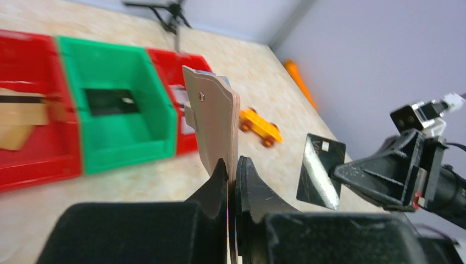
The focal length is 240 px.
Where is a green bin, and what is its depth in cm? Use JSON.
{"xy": [127, 112], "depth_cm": 39.0}
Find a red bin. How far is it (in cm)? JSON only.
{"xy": [45, 162], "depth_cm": 24.7}
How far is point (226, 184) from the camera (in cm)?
10.3
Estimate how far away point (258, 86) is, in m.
0.690
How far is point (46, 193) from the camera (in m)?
0.270
